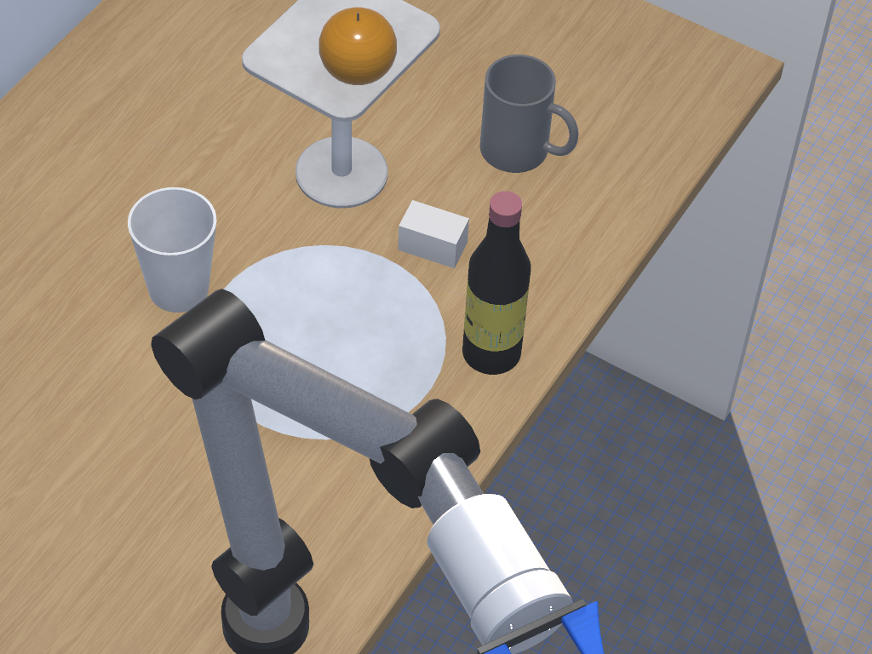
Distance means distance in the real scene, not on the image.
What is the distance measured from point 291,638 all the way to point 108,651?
0.17m

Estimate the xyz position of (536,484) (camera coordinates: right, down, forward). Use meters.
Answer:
(0.143, 0.226, 3.044)

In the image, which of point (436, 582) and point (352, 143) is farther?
point (436, 582)

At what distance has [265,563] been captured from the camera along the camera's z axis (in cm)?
183.2

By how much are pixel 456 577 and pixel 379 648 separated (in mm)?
1287

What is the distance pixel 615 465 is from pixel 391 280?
963 mm

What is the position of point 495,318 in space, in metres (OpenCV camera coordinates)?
(0.057, -0.008, 2.064)

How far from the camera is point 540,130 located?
2.26m

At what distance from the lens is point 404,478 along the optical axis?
1.67m

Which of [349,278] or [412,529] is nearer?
[412,529]

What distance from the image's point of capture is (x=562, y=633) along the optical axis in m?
2.90

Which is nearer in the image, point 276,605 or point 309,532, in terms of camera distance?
point 276,605

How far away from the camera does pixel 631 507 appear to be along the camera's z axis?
3027mm

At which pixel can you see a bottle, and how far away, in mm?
(497, 291), 2030 mm

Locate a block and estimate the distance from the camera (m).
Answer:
(433, 234), 2.193 m

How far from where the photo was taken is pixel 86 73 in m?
2.37

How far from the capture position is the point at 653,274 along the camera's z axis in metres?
2.97

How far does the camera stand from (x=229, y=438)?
1.71 m

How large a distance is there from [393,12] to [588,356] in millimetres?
1123
